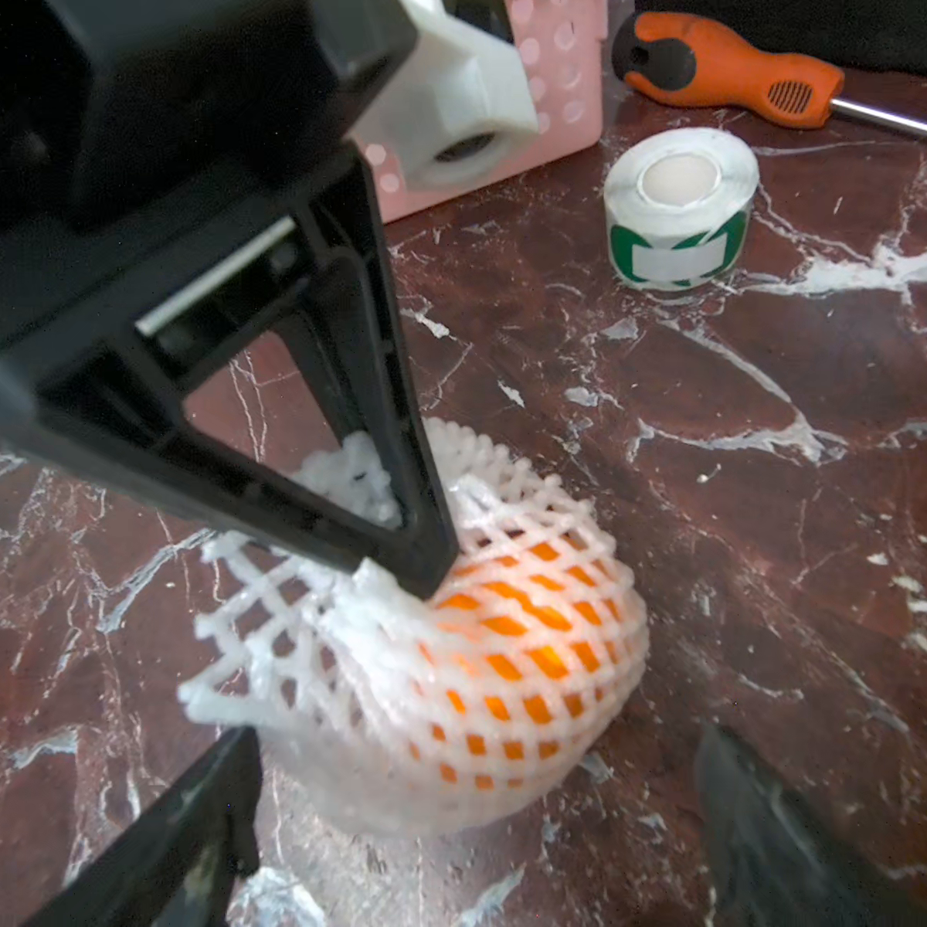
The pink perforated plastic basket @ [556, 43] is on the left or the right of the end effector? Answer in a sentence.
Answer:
The pink perforated plastic basket @ [556, 43] lies to the gripper's right.
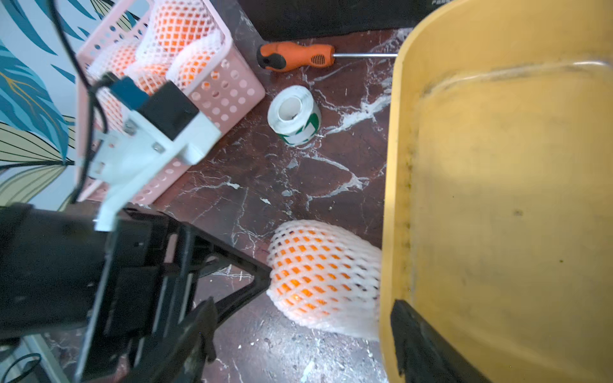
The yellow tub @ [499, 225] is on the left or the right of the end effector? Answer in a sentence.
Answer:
The yellow tub @ [499, 225] lies to the gripper's right.
